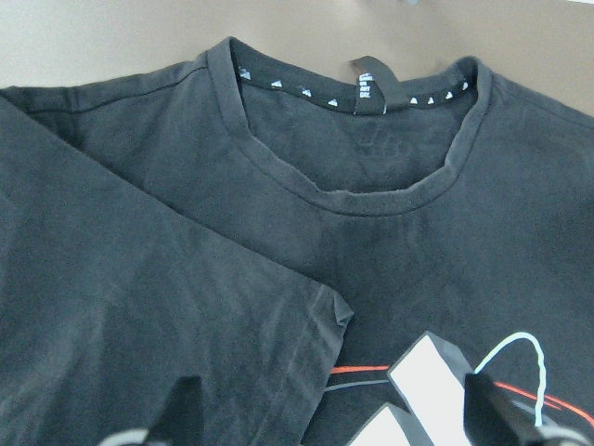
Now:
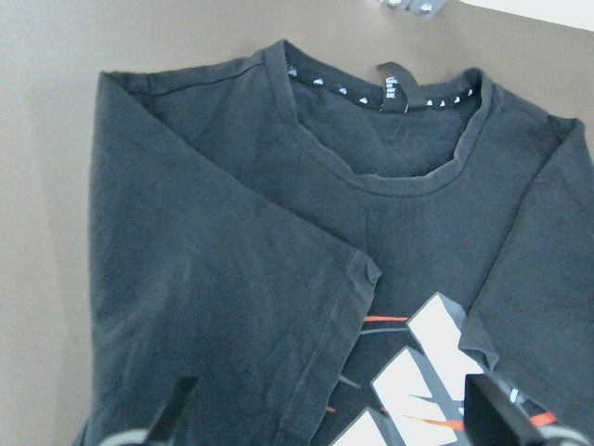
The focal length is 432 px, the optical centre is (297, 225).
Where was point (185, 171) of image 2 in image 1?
[104, 200]
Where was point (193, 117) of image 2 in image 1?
[118, 135]
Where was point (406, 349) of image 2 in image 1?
[386, 408]
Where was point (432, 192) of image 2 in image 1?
[418, 208]
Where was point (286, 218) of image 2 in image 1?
[233, 250]
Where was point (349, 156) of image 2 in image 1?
[314, 170]
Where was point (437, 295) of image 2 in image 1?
[427, 336]
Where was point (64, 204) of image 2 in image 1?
out of view
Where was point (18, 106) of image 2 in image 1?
out of view
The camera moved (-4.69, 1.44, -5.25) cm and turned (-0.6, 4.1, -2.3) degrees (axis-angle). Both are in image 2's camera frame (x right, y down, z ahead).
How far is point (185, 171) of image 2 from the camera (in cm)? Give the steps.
Match in image 1: (104, 200)
Lens distortion: small
With the camera's turn undone = (104, 200) rotated by (0.6, -4.1, 2.3) degrees = (67, 186)
Shift in x = 67 - 185 = -118 px
Pixels from centre = 67 - 297 = -230 px
Depth = (focal length * move right - pixels from centre * move ahead) / shift = (432 * (-4.69) - (-230) * (-5.25)) / (-118) = (-2026.08 - 1207.5) / (-118) = -3233.58 / (-118) = 27.4 cm
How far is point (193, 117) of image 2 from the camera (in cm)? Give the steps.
Match in image 1: (118, 135)
Lens distortion: small
With the camera's turn undone = (118, 135) rotated by (0.6, -4.1, 2.3) degrees = (84, 119)
Shift in x = 84 - 193 = -109 px
Pixels from centre = 84 - 297 = -213 px
Depth = (focal length * move right - pixels from centre * move ahead) / shift = (432 * (-4.69) - (-213) * (-5.25)) / (-109) = (-2026.08 - 1118.25) / (-109) = -3144.33 / (-109) = 28.8 cm
